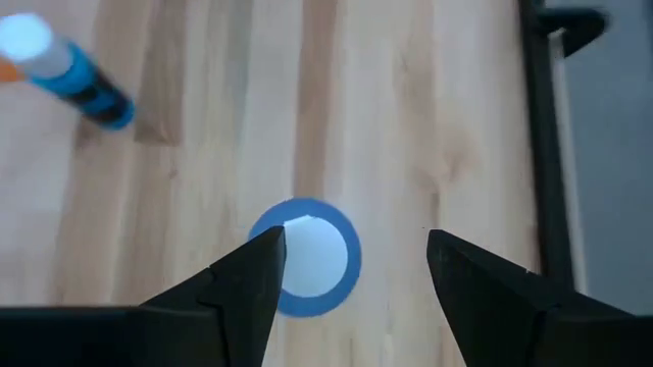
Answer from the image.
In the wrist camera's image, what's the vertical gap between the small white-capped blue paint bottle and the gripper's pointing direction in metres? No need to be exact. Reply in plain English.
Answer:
0.06 meters up relative to the gripper axis.
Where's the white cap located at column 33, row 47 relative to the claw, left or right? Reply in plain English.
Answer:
Pretty sure it's left.
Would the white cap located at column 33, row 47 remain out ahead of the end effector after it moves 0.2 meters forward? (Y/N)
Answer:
N.
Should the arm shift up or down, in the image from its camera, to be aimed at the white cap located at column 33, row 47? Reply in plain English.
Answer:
Go up to aim at the white cap located at column 33, row 47.
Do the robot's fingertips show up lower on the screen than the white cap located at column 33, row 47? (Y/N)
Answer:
Y.
